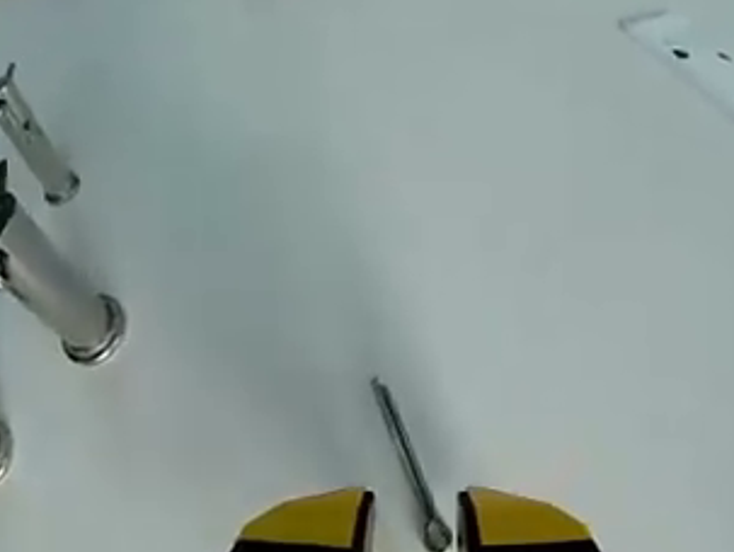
Query: Which one is deeper in the image, the surface at (534, 216) or the surface at (703, 47)?
Result: the surface at (703, 47)
Query: Is the surface at (391, 260) less than 4 inches out from the lens? Reply YES or NO.
Result: NO
Query: So how much further back is the surface at (350, 131) than the surface at (107, 366), then? In inches, please.
Result: approximately 2 inches
Query: Can you tell how far the surface at (403, 330) is from the camera? In inches, please.
Result: approximately 6 inches
